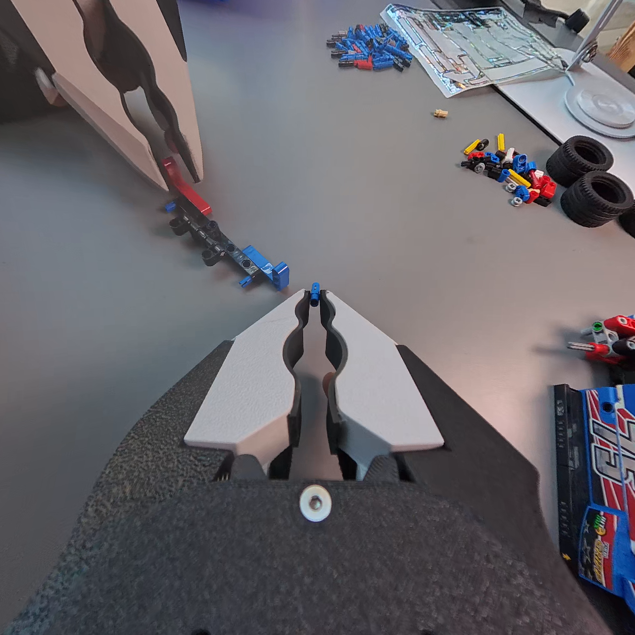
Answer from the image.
Estimate the real-world distance between the spot at pixel 222,28 and the spot at pixel 525,46. (Unit: inches) Use a full sentence. Answer: From the spot at pixel 222,28 to the spot at pixel 525,46 it is 14.2 inches.
From this vantage point, how far off is the spot at pixel 260,266? (Unit: inches) Use a full sentence. Answer: Along the camera's viewing axis, the spot at pixel 260,266 is 6.7 inches out.
What depth does the camera see the spot at pixel 490,287 at? (Unit: inches) Use a full sentence. Answer: The distance between the camera and the spot at pixel 490,287 comes out to 7.8 inches.
From where this photo was taken, how far away is the spot at pixel 222,28? (Unit: inches) Use a full sentence. Answer: Along the camera's viewing axis, the spot at pixel 222,28 is 11.1 inches out.
Quick check: how far is the spot at pixel 550,459 from the spot at pixel 260,266? (Unit: inches) Use a full sentence. Answer: The distance of the spot at pixel 550,459 from the spot at pixel 260,266 is about 8.3 inches.
